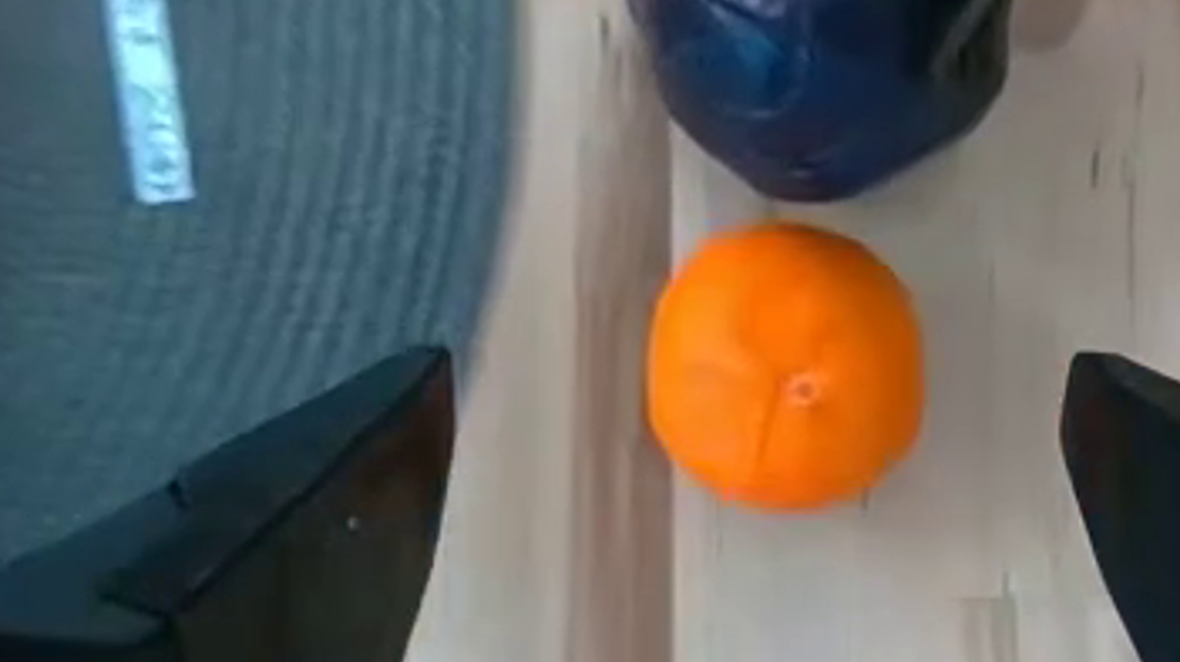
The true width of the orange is 4.1 cm.
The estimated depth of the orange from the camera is 15.4 cm.
